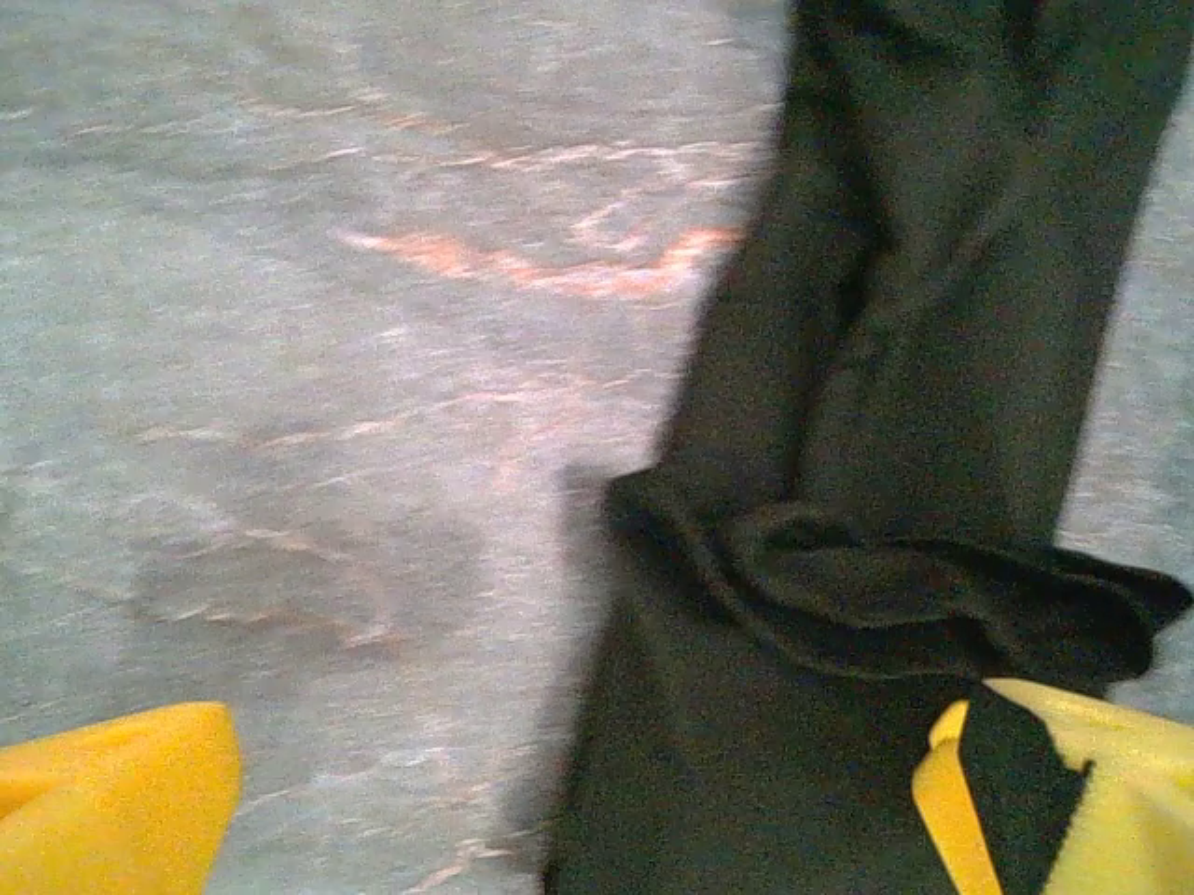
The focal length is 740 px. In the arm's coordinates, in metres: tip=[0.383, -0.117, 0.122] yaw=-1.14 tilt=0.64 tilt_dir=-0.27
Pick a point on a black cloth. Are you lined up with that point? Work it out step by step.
Black cloth: pixel (834, 558)
Spot straight below the gripper: (422, 591)
Gap right in the image ≈ 0.106 m
Gap up in the image ≈ 0.006 m
Image right, in the arm's axes = (cos(yaw), sin(yaw)) = (cos(-1.14), sin(-1.14)) = (0.418, -0.909)
Image up, in the arm's axes = (-sin(yaw), cos(yaw)) = (0.909, 0.418)
Move = gap right * image right + gap up * image up = 0.106 * (0.418, -0.909) + 0.006 * (0.909, 0.418) = (0.050, -0.094) m
New position = tip + move = (0.383, -0.117) + (0.050, -0.094) = (0.433, -0.211) m
Length of the move = sqrt(0.050^2 + (-0.094)^2) = 0.106 m
Lined up (within 0.02 m)? 0.106 >= 0.02, so no
